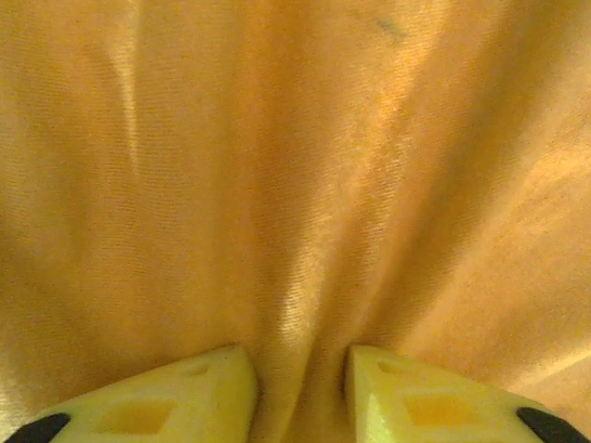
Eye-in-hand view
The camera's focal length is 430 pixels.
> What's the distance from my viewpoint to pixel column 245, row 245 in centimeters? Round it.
8 centimetres
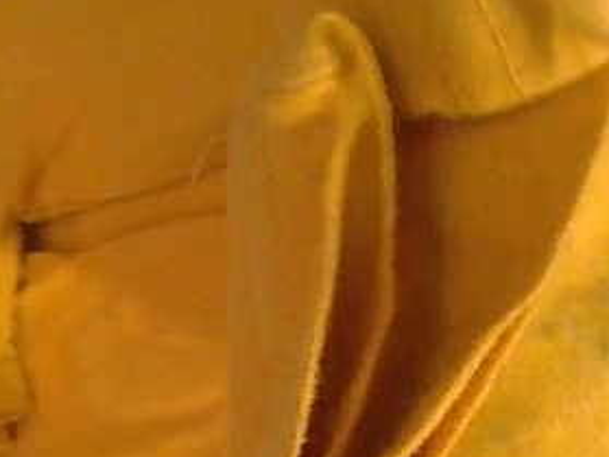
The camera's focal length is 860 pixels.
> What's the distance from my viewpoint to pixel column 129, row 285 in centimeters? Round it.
28 centimetres
